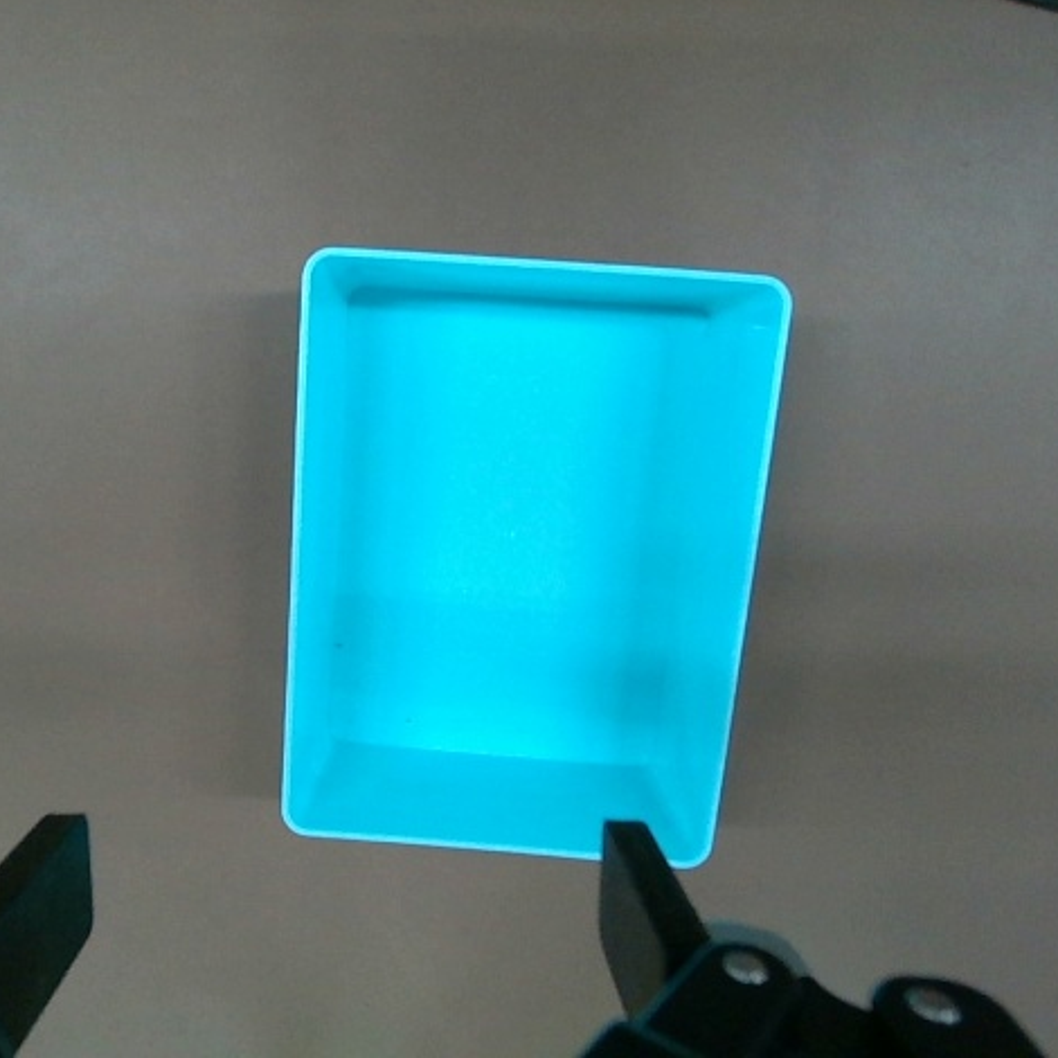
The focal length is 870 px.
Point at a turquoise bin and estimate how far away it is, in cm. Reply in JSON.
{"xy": [532, 437], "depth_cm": 54.0}
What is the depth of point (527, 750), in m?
0.576
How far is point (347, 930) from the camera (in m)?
0.613
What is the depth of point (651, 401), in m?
0.532
